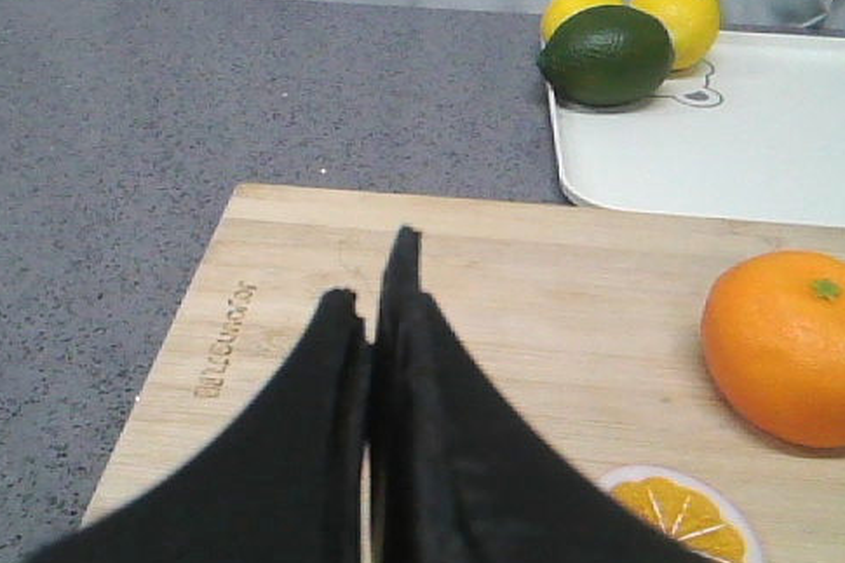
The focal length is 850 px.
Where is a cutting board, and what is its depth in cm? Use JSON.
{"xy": [577, 302], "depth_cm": 38.7}
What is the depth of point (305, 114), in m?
0.57
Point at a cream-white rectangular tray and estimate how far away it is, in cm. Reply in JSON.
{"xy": [793, 128], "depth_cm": 56.3}
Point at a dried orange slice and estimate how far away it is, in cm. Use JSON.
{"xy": [682, 506], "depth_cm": 29.3}
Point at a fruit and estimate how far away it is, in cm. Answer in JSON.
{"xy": [812, 349], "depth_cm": 30.0}
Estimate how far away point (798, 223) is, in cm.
44.3
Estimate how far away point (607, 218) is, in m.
0.44
